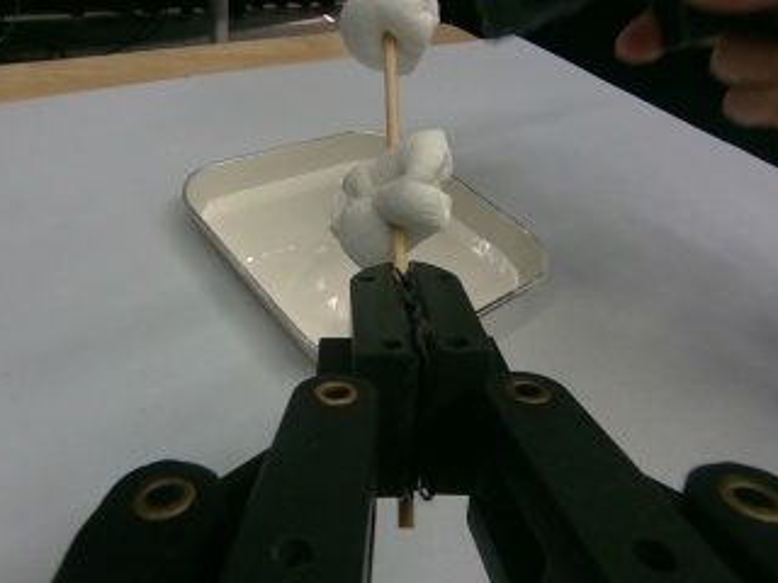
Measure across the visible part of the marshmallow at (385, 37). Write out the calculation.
True size ≈ 2.9 cm
Edges: (344, 37), (431, 37)
Size in pixels = 431 - 344 = 87 px
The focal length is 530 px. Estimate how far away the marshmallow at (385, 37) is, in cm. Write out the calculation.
Distance = focal length * true size / size in pixels = 530 * 2.9 / 87 = 17.7 cm
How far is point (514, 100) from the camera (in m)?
0.460
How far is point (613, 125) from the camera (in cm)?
46.5
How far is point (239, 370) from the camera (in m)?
0.214
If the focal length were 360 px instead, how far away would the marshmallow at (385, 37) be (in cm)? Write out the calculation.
Distance = focal length * true size / size in pixels = 360 * 2.9 / 87 = 12.0 cm
